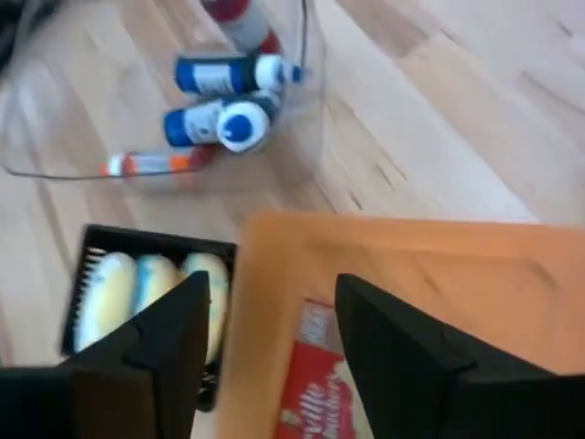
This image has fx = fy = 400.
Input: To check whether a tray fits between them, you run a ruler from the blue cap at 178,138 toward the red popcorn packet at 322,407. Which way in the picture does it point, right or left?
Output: right
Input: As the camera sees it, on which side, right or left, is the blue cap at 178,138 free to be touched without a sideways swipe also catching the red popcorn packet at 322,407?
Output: left
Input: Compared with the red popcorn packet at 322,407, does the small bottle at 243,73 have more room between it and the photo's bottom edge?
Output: yes
